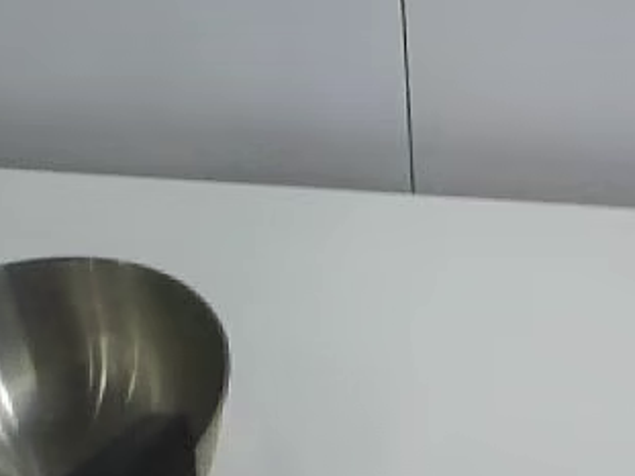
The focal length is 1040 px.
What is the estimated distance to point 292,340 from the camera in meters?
0.585

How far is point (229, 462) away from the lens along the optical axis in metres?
0.516

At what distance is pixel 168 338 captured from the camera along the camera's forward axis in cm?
51.3

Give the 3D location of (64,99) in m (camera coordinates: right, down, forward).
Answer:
(-0.170, -0.095, 0.743)

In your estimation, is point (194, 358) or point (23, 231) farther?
point (23, 231)

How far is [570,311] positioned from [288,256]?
0.579 ft

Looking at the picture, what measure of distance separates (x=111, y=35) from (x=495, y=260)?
29.0 cm

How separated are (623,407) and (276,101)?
1.026 feet

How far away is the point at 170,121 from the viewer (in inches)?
28.86

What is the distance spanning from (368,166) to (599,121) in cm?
16.0

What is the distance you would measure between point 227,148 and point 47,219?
125 mm

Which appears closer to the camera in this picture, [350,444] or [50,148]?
[350,444]

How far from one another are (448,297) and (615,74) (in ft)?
0.572

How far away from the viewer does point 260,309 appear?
60.9 centimetres

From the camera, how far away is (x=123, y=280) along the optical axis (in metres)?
0.519

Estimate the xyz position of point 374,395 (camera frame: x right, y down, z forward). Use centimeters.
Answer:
(3.0, 8.2, 54.5)

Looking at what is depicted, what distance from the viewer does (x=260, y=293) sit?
0.622m

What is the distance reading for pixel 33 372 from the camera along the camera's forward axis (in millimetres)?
533

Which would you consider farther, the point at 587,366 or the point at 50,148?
the point at 50,148

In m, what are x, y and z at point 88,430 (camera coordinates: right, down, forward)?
(-0.108, 0.092, 0.527)

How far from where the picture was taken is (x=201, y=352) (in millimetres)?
483
